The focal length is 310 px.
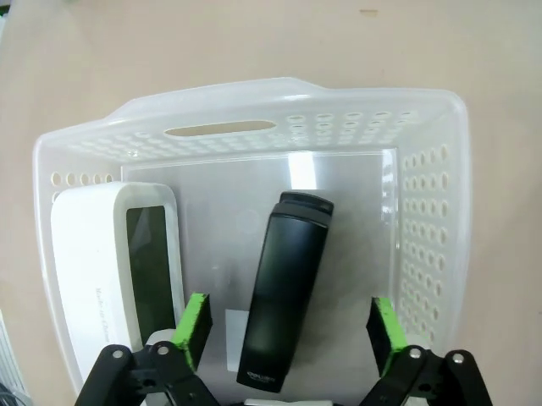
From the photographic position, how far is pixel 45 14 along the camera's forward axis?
0.721ft

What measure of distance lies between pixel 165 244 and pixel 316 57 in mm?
155

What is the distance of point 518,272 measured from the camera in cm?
16.8

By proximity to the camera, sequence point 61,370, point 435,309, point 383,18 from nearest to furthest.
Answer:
point 435,309
point 383,18
point 61,370

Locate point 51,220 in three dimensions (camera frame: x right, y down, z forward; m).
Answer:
(-0.126, 0.006, 0.143)

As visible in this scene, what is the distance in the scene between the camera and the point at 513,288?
6.64 inches

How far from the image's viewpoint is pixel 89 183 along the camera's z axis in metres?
0.17

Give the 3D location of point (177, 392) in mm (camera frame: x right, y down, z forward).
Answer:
(-31, 60, 84)

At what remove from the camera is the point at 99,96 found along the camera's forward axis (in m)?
0.21

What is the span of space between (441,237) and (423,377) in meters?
0.06

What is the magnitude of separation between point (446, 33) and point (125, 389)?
0.27 metres

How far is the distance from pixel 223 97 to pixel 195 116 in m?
0.02

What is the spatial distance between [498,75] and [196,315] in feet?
0.82

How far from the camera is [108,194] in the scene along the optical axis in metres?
0.14

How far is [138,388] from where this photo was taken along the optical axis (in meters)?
0.09

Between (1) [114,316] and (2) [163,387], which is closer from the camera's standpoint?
(2) [163,387]

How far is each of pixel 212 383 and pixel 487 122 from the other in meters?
0.28

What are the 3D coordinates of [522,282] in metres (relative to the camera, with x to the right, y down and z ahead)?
(0.188, 0.055, 0.167)

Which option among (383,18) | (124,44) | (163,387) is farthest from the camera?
(124,44)

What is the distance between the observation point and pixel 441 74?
0.555 feet

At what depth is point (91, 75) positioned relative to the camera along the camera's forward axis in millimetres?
210

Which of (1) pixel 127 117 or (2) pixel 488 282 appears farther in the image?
(2) pixel 488 282
